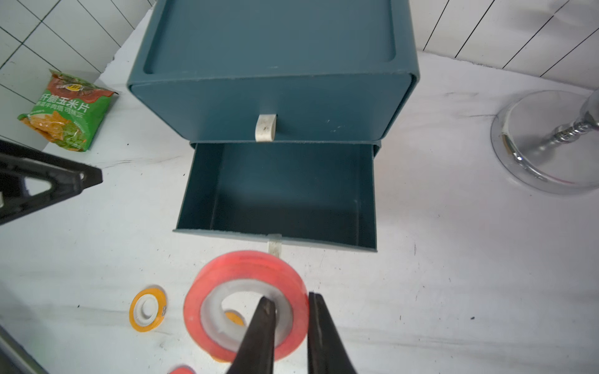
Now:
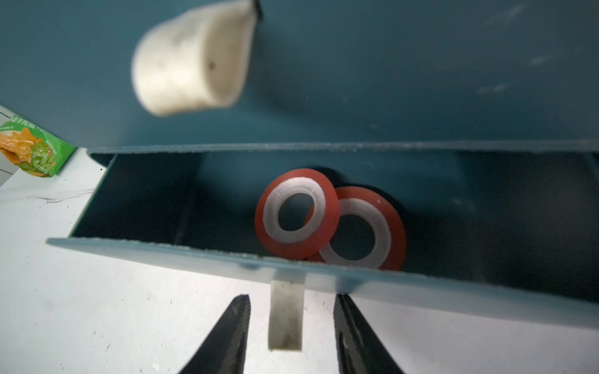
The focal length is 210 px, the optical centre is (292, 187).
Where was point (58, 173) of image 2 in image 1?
[89, 148]
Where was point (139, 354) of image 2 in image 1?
[191, 257]
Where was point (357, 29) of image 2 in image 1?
[299, 120]
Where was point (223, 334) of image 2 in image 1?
on the gripper
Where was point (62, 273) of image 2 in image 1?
[121, 219]
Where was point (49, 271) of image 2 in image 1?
[110, 218]
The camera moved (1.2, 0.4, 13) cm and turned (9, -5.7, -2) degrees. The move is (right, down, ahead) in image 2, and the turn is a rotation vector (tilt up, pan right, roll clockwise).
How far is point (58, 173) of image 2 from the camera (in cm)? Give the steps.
In image 1: (89, 148)
Lens distortion: small
Without the rotation = (89, 148) rotated by (-9, 5.7, 2) degrees = (130, 177)
Parallax in x = 130 − 58 = 72 px
Pixels from centre = 130 − 292 = -162 px
Depth = (focal length × move right − pixels from centre × move ahead) ÷ parallax = (210 × 1.2 − (-162) × 13) ÷ 72 = (252 − (-2106)) ÷ 72 = 2358 ÷ 72 = 32.8 cm
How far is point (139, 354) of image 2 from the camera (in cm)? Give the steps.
In image 1: (191, 257)
Lens distortion: small, but non-square pixels can throw off triangulation
Depth by eye ≈ 19.4 cm
